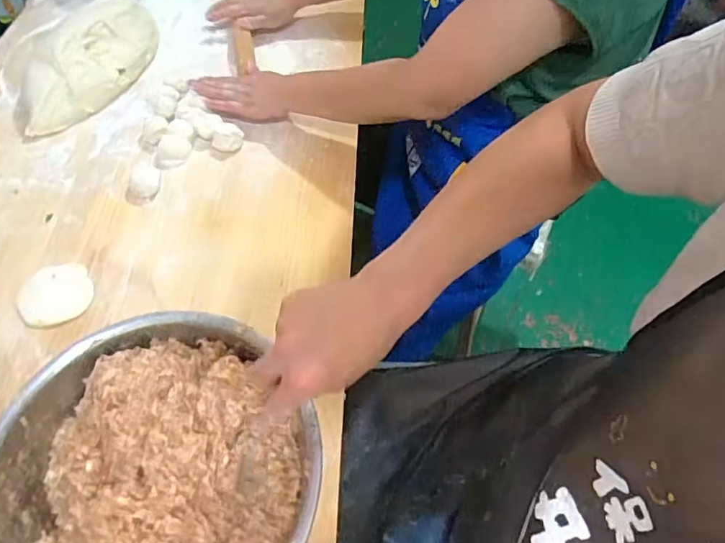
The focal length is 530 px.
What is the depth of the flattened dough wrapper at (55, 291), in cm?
59.7
